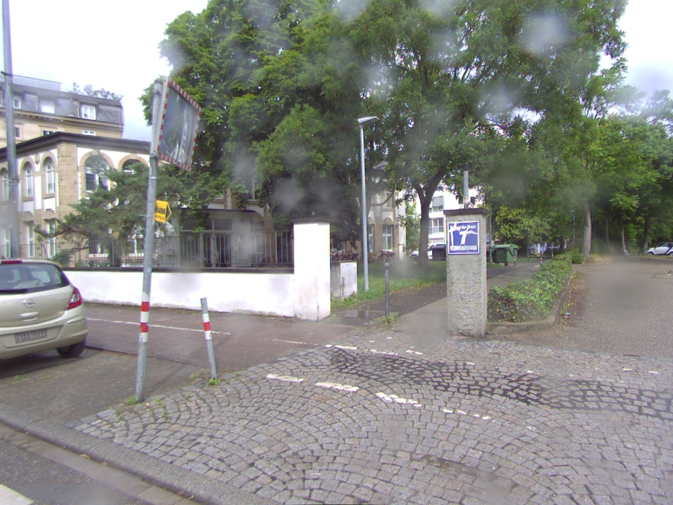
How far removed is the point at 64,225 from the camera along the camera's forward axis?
1706cm

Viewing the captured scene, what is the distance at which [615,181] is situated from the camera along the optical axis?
27788 mm

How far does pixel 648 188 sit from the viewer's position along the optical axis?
117 feet

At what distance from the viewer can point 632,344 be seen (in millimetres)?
5584

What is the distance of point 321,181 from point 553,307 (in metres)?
10.8

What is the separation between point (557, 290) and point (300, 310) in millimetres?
6392

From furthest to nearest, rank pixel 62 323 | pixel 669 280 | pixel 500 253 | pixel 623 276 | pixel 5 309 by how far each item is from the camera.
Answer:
pixel 500 253 > pixel 623 276 > pixel 669 280 > pixel 62 323 > pixel 5 309

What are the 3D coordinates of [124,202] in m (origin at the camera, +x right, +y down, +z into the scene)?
(-9.89, -2.26, 19.44)

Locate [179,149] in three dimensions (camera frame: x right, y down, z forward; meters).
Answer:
(-1.72, -1.08, 4.56)

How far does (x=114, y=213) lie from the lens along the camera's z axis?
18.9m

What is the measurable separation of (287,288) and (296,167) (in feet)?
25.5

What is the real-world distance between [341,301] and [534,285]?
4056mm

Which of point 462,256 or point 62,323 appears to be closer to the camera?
point 62,323

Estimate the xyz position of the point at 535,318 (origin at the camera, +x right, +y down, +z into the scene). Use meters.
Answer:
(3.24, 1.03, 6.70)

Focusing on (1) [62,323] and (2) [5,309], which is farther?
(1) [62,323]

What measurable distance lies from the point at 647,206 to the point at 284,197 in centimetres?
3620

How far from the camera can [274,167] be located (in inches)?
611

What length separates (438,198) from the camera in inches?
2462

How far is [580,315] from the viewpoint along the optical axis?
7.50 m

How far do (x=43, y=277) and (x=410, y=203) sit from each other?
166ft

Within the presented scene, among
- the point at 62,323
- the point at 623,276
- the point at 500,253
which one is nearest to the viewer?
the point at 62,323

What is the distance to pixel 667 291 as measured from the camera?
11309 millimetres

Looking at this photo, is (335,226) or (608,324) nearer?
(608,324)
